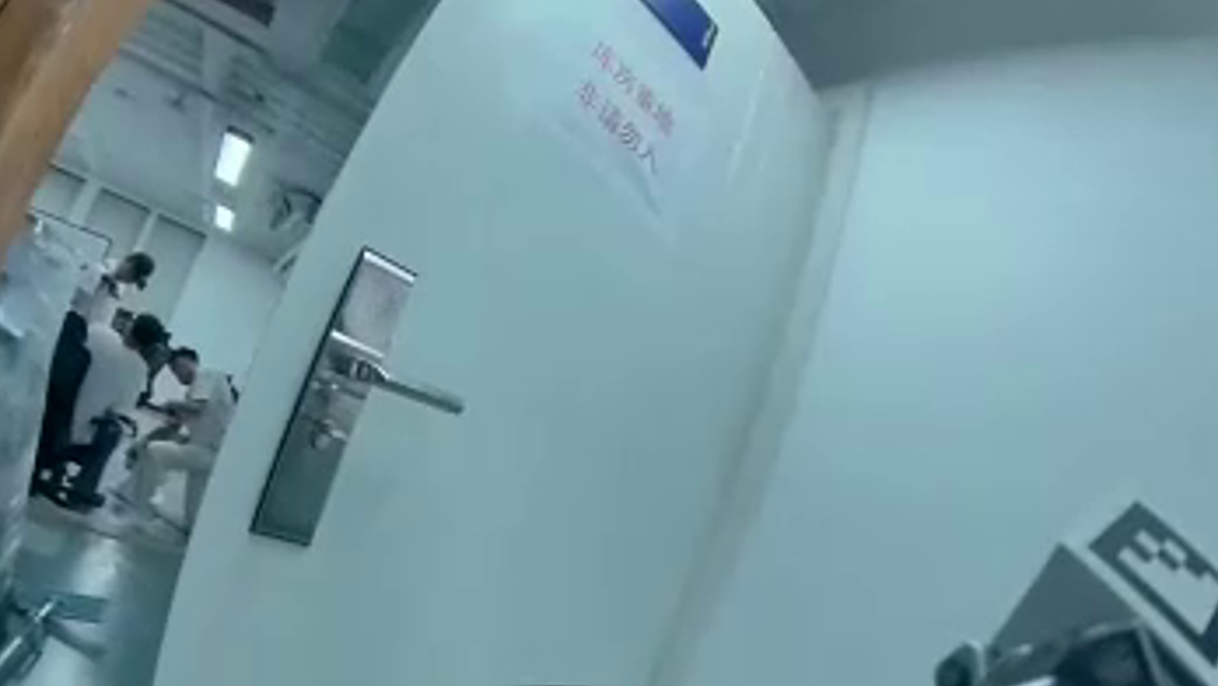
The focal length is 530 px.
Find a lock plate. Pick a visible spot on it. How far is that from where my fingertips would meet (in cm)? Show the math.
Where the fingertips would meet: pixel (580, 665), depth ≈ 11.0 cm
Lock plate: pixel (341, 393), depth ≈ 56.1 cm
Forward = object depth - fingertip depth = 56.1 - 11.0 = 45.1 cm
Right of the fingertips ≈ -23.2 cm
Down from the fingertips ≈ -8.5 cm
Straight-line distance = sqrt(forward^2 + right^2 + down^2) = sqrt(45.1^2 + (-23.2)^2 + (-8.5)^2) = 51.4 cm
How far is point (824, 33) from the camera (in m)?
1.205
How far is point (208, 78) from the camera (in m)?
2.508
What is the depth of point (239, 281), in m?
3.660
